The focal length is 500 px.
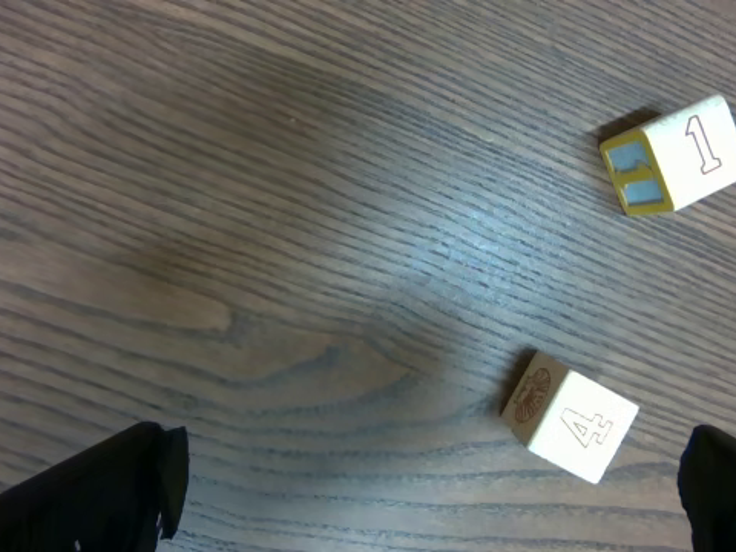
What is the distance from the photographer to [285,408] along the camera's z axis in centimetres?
18.3

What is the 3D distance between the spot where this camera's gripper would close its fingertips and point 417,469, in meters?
0.101

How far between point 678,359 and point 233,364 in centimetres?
17.2

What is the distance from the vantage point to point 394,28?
0.176m

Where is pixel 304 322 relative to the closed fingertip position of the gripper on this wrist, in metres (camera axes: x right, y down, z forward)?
(-0.030, -0.017, 0.086)

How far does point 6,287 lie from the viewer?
17.5 centimetres

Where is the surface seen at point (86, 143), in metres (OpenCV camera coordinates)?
(-0.093, -0.044, 0.174)

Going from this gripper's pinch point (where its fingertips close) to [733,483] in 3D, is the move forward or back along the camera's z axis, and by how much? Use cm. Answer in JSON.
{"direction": "back", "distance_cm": 2.6}

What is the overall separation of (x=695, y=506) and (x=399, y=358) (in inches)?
4.45

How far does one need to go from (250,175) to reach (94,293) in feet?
0.217

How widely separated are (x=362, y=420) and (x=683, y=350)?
0.131m

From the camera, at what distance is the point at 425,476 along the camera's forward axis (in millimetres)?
187

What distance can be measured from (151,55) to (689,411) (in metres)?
0.241

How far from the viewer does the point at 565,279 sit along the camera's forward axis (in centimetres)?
18.5

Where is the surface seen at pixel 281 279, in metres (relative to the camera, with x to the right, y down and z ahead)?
(-0.030, 0.001, 0.180)

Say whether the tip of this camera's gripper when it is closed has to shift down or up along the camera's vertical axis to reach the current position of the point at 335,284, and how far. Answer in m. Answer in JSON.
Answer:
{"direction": "up", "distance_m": 0.031}

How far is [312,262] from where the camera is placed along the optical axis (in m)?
0.180

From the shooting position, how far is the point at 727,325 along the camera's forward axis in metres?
0.189

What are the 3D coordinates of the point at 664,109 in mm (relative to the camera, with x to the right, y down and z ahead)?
(115, -64, 182)

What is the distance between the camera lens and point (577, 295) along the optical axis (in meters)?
0.185

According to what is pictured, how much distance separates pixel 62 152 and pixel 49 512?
0.136 meters

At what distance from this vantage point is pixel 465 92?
0.585 ft
